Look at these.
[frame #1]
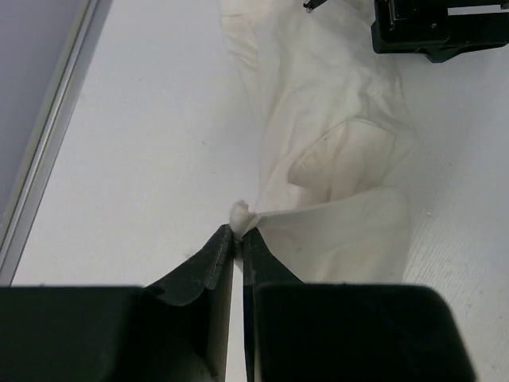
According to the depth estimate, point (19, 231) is 46 centimetres from the camera.
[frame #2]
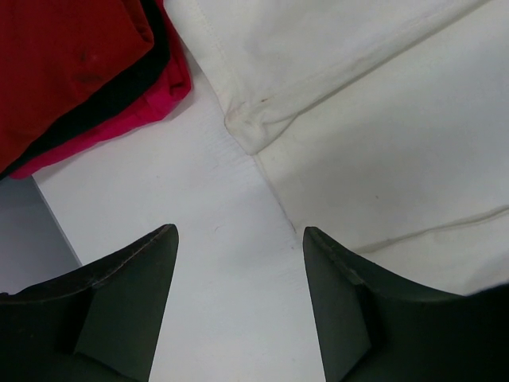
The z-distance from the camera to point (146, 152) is 26 centimetres.
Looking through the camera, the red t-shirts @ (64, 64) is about 17 centimetres away.
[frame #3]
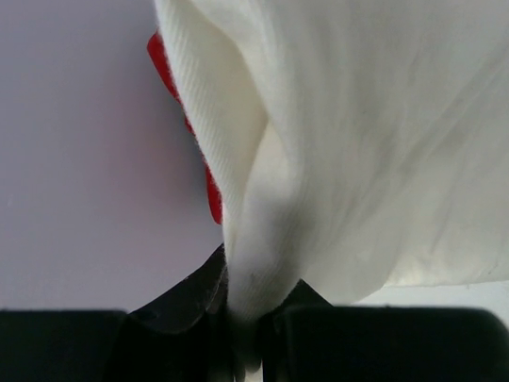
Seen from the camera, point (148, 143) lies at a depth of 45 centimetres.
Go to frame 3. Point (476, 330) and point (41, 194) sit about 41 centimetres from each other.
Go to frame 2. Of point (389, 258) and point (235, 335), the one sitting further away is point (235, 335).
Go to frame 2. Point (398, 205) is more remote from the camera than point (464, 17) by 4 centimetres.
